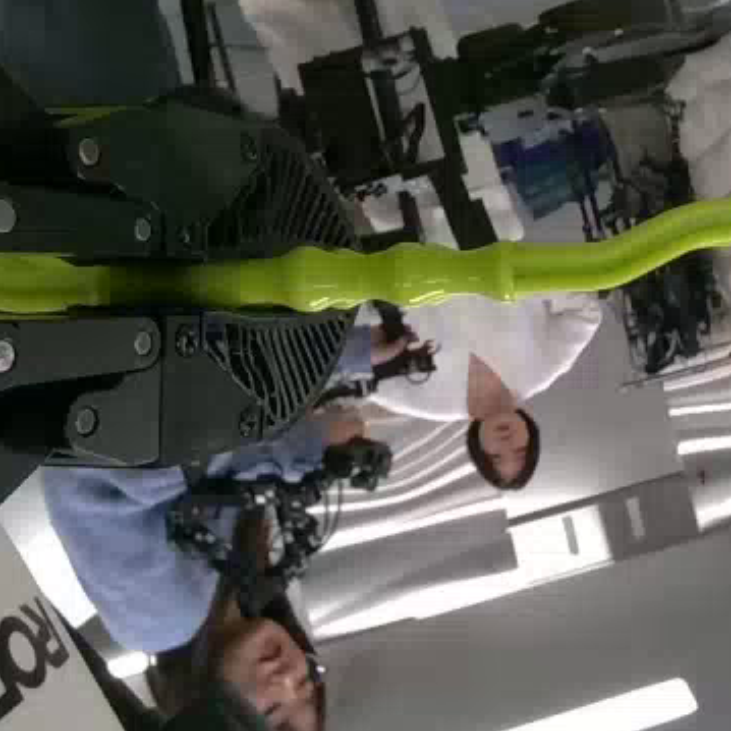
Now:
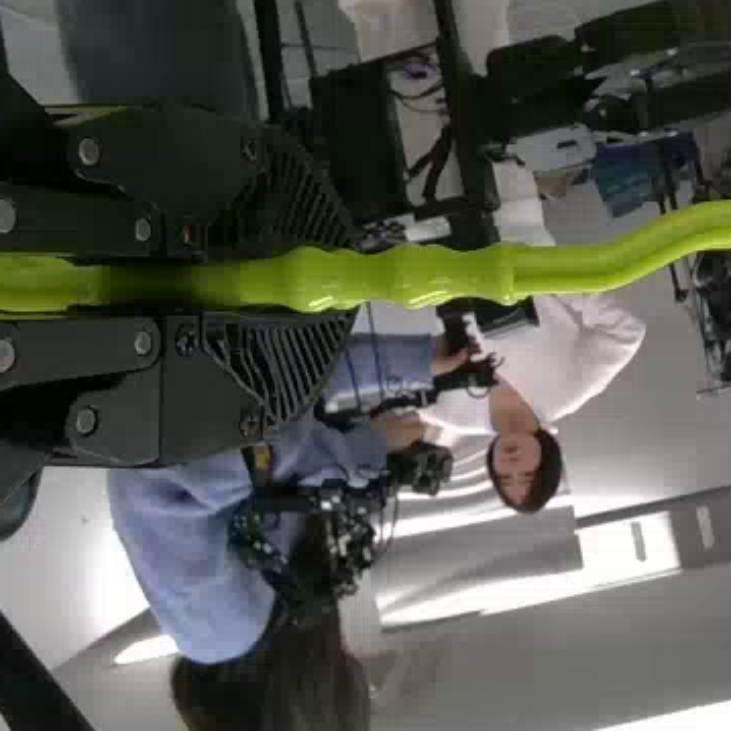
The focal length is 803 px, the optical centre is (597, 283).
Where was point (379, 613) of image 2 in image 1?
[311, 626]
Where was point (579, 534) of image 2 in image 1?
[512, 533]
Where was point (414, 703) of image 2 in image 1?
[351, 713]
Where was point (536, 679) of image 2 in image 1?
[475, 678]
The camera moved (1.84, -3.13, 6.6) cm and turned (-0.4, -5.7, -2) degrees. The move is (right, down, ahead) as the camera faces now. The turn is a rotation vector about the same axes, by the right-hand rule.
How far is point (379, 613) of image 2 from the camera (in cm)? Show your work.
Same point in image 1: (311, 626)
Lens distortion: small
Corrected for the turn = (311, 626) rotated by (0.4, 5.7, 2) degrees = (388, 601)
Disparity in y = 601 − 613 = -12 px
Pixels from centre = 601 − 283 = 318 px
Depth = (focal length × move down − pixels from centre × move ahead) ÷ disparity = (803 × (-3.13) − 318 × 6.6) ÷ (-12) = (-2513.39 − 2098.8) ÷ (-12) = -4612.19 ÷ (-12) = 384.3 cm
